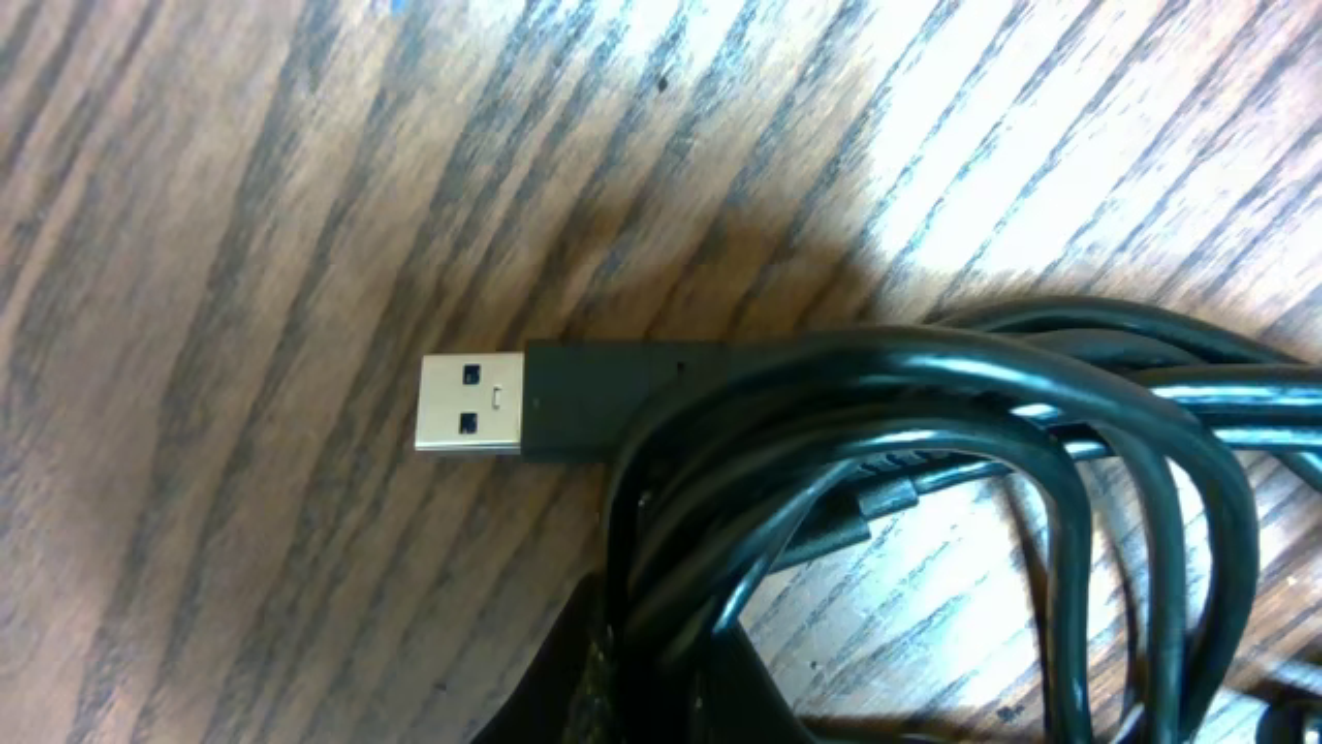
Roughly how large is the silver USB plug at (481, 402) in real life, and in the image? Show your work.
Real size ≈ 1.3 cm
Edges: (419, 400), (520, 404)
Size in the image = √((520 - 419)² + (404 - 400)²) = 101 px
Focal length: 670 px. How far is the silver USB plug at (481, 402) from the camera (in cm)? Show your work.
Distance from the camera = focal length · real size / size in the image = 670 · 1.3 / 101 = 8.6 cm
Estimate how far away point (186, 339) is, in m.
0.086
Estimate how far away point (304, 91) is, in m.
0.077
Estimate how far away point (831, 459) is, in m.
0.072
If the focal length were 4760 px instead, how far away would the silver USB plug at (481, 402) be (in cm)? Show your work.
Distance from the camera = focal length · real size / size in the image = 4760 · 1.3 / 101 = 61.3 cm
